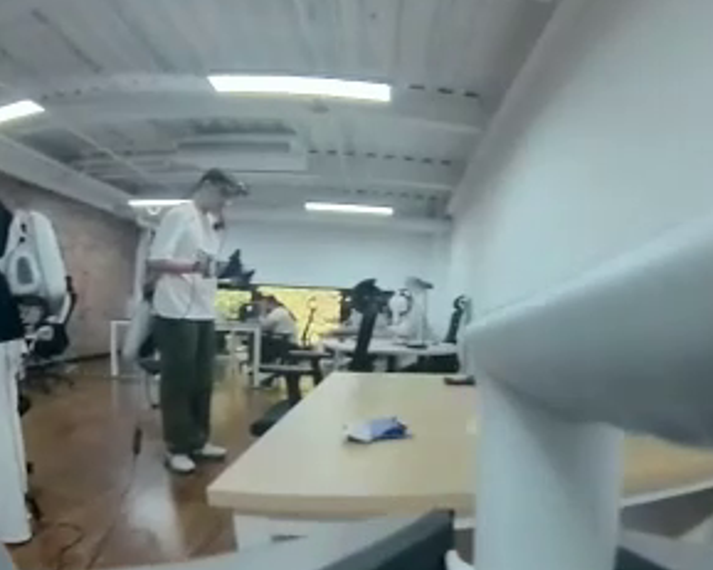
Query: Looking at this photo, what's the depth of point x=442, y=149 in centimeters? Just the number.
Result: 461.2
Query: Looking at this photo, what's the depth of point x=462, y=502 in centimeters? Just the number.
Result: 44.8
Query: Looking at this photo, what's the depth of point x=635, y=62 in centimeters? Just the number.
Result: 97.4
